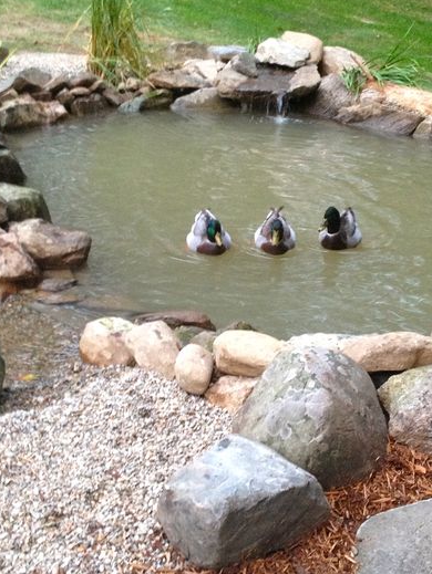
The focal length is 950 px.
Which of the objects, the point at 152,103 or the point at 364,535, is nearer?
the point at 364,535

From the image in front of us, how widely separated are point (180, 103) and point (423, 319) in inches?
199

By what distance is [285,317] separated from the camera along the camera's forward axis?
5323mm

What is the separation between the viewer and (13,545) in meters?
2.94

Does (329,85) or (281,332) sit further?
(329,85)

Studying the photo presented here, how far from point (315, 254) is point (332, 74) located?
4.35m

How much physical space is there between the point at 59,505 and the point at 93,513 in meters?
0.11

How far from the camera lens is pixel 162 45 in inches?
428

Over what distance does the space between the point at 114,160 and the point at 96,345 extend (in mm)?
3735

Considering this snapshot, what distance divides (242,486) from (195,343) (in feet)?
5.15

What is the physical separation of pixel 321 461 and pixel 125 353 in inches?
54.7

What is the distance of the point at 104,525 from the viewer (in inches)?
120

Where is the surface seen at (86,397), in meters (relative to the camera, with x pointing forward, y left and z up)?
(3.86, 0.51, -0.44)

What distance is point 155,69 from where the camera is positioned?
1005 centimetres

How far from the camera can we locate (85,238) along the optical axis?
19.0ft

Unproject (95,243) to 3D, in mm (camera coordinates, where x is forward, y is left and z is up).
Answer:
(6232, 771, 280)

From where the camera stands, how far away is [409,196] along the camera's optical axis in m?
7.55

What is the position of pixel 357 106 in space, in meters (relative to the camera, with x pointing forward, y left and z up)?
(9.69, -1.45, 1.85)

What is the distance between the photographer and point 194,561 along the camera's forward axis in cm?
290

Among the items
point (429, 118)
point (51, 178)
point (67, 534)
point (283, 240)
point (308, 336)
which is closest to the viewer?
point (67, 534)

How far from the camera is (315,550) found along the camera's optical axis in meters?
3.01

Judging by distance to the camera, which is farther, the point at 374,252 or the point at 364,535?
the point at 374,252

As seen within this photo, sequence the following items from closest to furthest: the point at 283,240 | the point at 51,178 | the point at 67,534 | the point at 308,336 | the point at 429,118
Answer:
the point at 67,534
the point at 308,336
the point at 283,240
the point at 51,178
the point at 429,118
